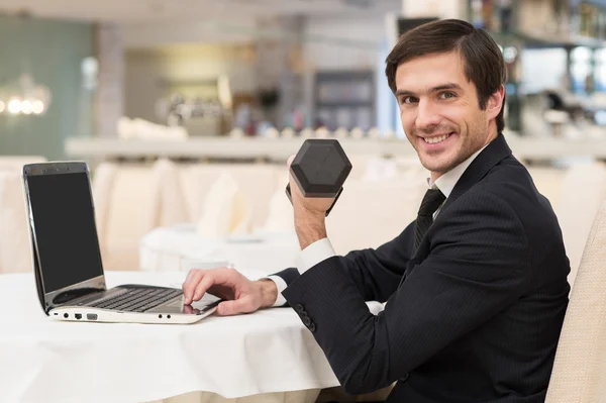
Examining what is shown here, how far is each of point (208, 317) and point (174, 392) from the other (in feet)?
0.66

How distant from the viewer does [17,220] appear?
4.21 m

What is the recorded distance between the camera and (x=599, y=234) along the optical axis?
1.47m

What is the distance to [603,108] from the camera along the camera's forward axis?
8930 millimetres

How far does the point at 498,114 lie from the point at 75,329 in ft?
2.85

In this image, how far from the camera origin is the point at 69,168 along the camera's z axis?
187cm

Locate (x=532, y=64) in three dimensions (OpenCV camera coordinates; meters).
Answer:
(2.06, -1.23, 7.93)

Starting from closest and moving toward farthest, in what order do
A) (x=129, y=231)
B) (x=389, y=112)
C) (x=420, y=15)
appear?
(x=420, y=15) < (x=129, y=231) < (x=389, y=112)

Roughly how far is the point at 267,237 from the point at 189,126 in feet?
13.7

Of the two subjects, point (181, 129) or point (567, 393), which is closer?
point (567, 393)

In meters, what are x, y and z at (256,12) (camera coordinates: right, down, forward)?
(-0.78, -3.12, 14.64)

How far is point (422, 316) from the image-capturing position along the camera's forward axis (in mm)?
1408

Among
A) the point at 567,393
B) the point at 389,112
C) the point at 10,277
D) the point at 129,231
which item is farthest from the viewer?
the point at 389,112

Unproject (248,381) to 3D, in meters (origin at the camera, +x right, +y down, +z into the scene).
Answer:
(-0.10, 0.32, 1.57)

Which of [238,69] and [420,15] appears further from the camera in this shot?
[238,69]

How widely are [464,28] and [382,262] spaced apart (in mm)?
639

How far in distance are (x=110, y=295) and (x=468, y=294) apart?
0.79m

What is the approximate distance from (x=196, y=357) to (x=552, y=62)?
7338mm

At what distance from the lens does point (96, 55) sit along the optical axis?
16812 mm

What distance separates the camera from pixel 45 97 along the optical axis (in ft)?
53.0

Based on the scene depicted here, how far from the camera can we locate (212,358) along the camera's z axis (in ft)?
5.09

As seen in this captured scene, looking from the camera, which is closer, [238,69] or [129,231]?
[129,231]

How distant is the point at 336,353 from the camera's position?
146cm
